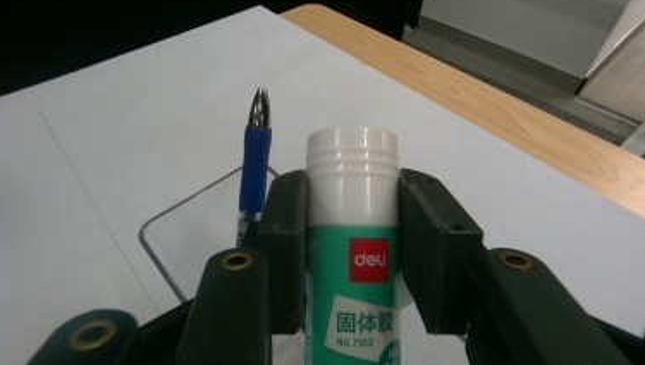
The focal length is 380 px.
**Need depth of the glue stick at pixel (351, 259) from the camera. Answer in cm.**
7.7 centimetres

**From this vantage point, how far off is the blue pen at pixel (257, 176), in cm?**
16.2 centimetres

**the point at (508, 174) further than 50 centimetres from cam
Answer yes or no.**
no

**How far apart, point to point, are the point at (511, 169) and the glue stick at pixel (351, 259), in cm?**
27.7 centimetres

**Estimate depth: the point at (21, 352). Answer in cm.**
21.0 centimetres

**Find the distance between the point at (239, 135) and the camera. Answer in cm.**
33.6 centimetres

